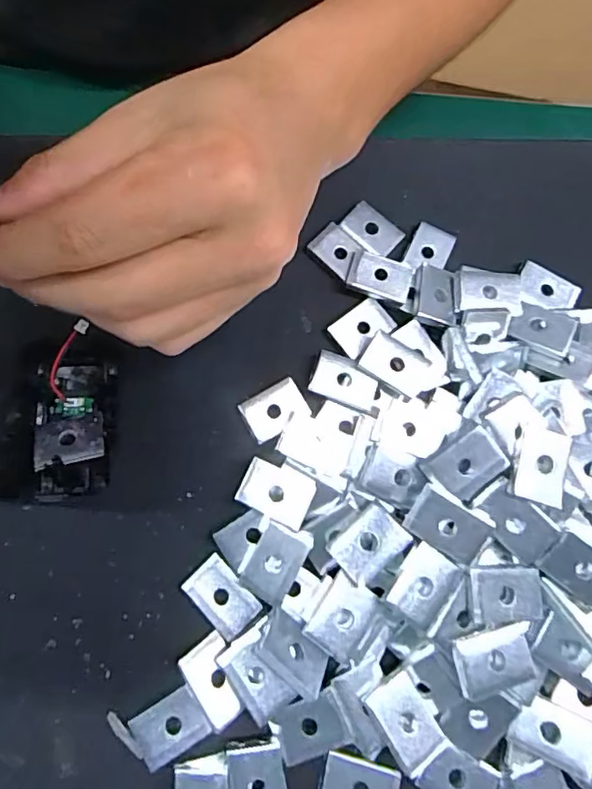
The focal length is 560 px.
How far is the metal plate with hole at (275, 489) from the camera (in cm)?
22.9
